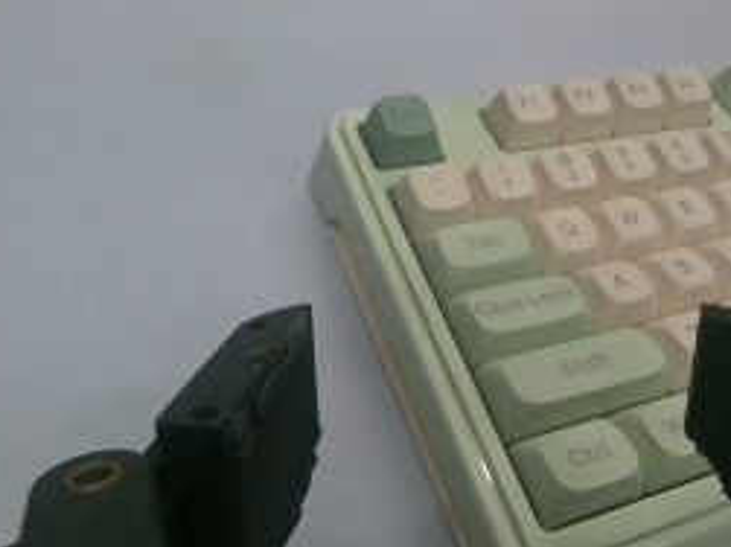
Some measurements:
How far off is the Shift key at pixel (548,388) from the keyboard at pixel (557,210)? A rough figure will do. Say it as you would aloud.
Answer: fifty-four millimetres
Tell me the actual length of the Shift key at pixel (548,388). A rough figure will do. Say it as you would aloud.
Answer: forty-one millimetres
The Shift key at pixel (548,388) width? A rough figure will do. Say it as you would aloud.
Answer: sixteen millimetres
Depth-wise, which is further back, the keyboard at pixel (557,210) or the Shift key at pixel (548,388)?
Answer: the keyboard
